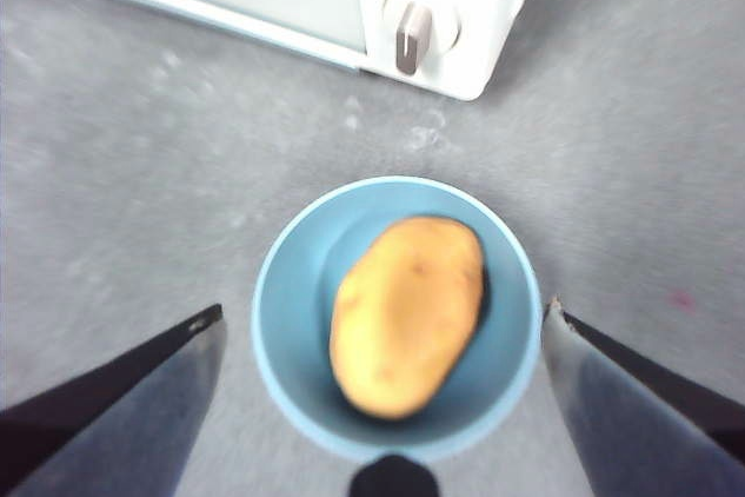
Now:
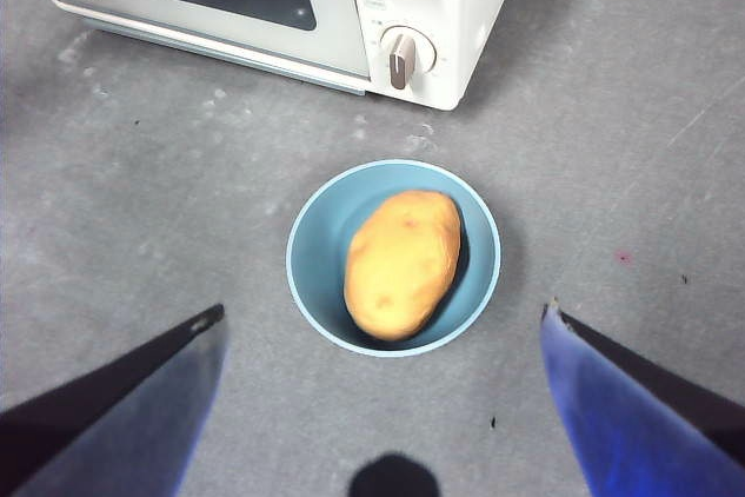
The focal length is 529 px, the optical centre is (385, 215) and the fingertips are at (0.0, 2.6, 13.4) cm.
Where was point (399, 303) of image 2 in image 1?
[404, 377]
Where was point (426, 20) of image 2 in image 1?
out of view
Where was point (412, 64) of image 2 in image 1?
[426, 43]
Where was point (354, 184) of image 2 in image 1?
[346, 203]
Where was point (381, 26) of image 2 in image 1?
out of view
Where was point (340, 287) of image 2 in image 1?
[325, 337]
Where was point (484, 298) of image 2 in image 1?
[516, 376]
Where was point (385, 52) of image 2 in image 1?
[389, 22]
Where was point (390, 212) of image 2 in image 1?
[393, 252]
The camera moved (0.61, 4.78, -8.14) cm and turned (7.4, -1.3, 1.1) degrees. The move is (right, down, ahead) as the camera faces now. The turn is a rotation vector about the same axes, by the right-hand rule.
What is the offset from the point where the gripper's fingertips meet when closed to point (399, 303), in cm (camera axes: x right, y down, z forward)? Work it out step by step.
Same point in image 1: (404, 377)
Lens distortion: small
Without the rotation = (404, 377) rotated by (-7.4, 1.3, -1.1) degrees = (421, 455)
Parallax in y = 455 − 303 = 152 px
Pixels from centre = 455 − 215 = 240 px
Depth = (focal length × move down − pixels from centre × move ahead) ÷ parallax = (529 × 4.78 − 240 × (-8.14)) ÷ 152 = (2528.62 − (-1953.6)) ÷ 152 = 4482.22 ÷ 152 = 29.5 cm
Right of the camera = (x − centre x) × depth ÷ focal length = (399 − 385) × 29.5 ÷ 529 = 0.8 cm
Down from the camera = (y − centre y) × depth ÷ focal length = (303 − 215) × 29.5 ÷ 529 = 4.9 cm
Offset = (right, down, depth) − fingertips = (0.8, 4.9, 29.5) − (0.0, 2.6, 13.4) = (0.8, 2.3, 16.1) cm
Would the fingertips close on that exact spot? no
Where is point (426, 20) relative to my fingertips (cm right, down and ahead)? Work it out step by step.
Same point in image 1: out of view, so can't triangulate
Estimated depth ≈ 30.4 cm
Right of the camera = (x − centre x) × depth ÷ focal length = (426 − 385) × 30.4 ÷ 529 = 2.4 cm
Down from the camera = (y − centre y) × depth ÷ focal length = (20 − 215) × 30.4 ÷ 529 = -11.2 cm
Offset = (right, down, depth) − fingertips = (2.4, -11.2, 30.4) − (0.0, 2.6, 13.4) = (2.4, -13.8, 17.0) cm
Would the fingertips close on that exact spot? no
